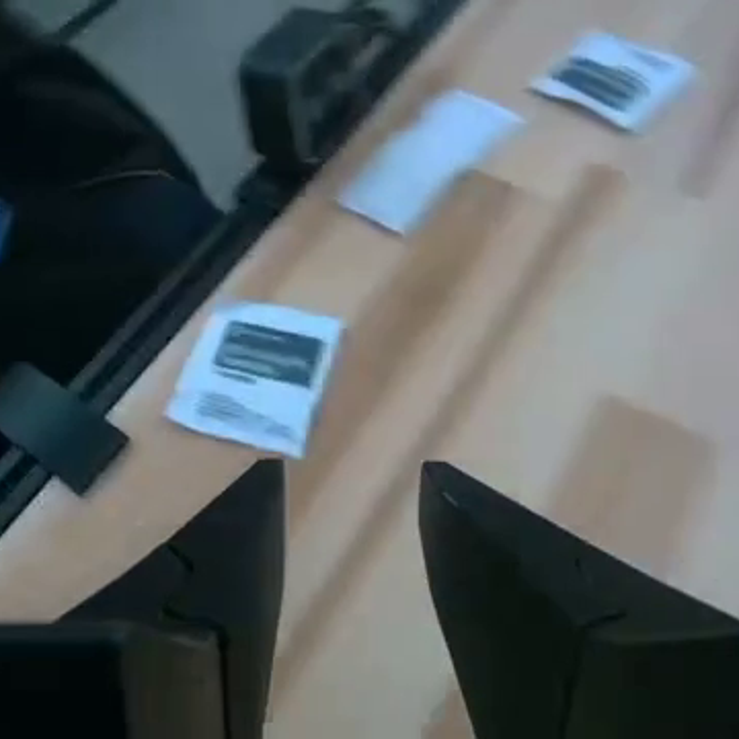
Which side of the white strip, left or right, should a spoon go if it must sit between the white strip and the square packet near (257, 378) in the picture? Left
Suppose a caption reads 'the square packet near (257, 378) appears on the right side of the white strip'. Is the caption in error? Yes
In standard image coordinates, where y grows downward, which of the square packet near (257, 378) or the white strip has the smaller y value? The white strip
